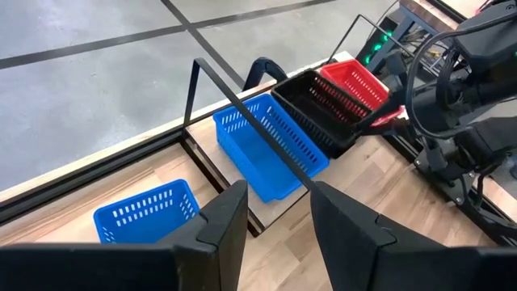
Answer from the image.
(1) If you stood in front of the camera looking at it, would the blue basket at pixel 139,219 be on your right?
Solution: yes
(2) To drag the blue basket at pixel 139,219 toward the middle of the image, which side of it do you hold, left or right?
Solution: right
